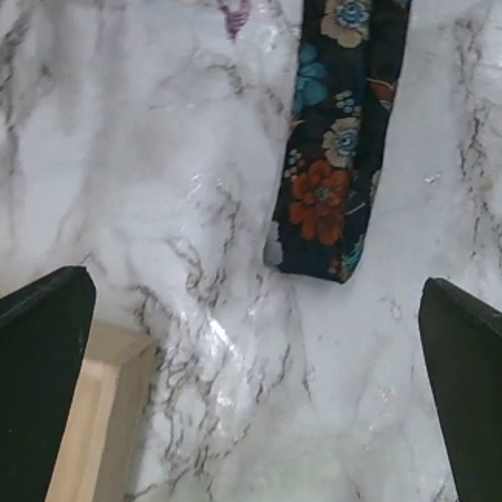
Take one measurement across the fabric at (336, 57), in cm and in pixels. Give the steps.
Actual size ~ 4.2 cm
Edge pixels: (298, 54), (401, 63)
Size in the image = sqrt((401 - 298)**2 + (63 - 54)**2) = 103 px
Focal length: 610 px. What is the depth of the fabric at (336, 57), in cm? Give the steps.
Depth = focal length * actual size / size in the image = 610 * 4.2 / 103 = 24.9 cm
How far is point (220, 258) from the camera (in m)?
0.263
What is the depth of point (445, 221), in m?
0.254
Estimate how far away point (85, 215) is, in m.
0.267
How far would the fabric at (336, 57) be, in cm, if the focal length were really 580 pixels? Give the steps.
Depth = focal length * actual size / size in the image = 580 * 4.2 / 103 = 23.7 cm
